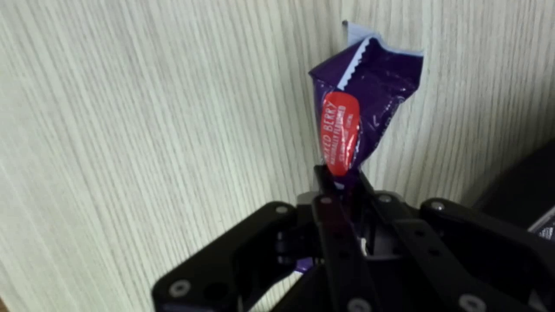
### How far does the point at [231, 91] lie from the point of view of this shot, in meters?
0.181 m

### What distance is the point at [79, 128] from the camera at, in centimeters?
19.2 cm

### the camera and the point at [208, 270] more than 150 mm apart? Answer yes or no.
No

